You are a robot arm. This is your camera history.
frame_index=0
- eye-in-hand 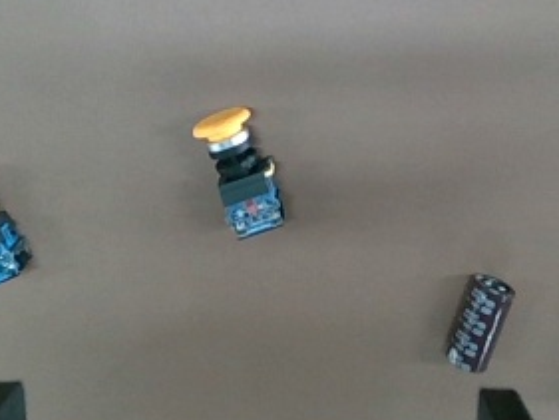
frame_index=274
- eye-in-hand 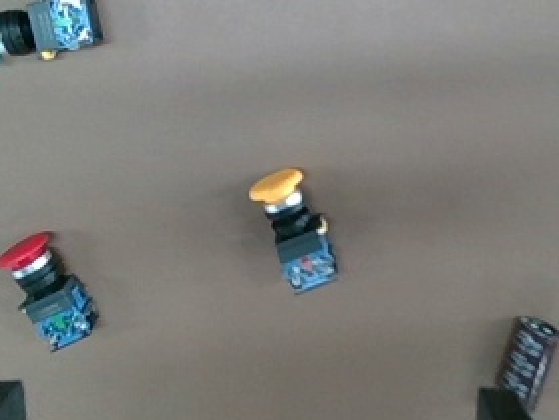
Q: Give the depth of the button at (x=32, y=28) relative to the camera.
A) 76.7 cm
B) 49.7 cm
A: B
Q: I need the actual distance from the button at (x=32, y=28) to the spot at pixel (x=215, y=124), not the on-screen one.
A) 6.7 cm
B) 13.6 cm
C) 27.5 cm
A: B
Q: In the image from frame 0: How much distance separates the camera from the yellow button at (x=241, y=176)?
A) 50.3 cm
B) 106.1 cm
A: A
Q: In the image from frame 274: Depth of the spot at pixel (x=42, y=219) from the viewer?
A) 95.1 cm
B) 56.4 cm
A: B
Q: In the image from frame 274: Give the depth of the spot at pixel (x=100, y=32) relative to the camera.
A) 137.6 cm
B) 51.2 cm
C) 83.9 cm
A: B
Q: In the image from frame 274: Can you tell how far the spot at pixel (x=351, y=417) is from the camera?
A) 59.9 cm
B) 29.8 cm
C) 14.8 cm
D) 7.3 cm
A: A
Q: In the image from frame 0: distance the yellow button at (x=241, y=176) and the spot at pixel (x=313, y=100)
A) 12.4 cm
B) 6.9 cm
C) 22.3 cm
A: B
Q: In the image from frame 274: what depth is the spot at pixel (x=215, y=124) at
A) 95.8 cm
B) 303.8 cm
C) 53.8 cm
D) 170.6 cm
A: C
